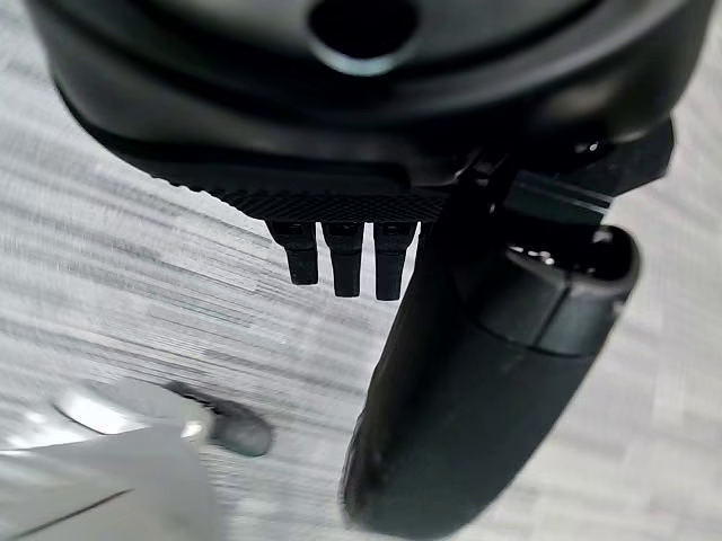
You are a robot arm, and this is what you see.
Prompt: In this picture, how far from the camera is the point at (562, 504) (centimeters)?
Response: 69.7 centimetres.

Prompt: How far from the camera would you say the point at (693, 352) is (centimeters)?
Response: 84.4 centimetres.

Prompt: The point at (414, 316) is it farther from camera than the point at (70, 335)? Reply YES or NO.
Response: NO.

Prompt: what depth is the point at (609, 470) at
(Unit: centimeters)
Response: 73.9 centimetres.

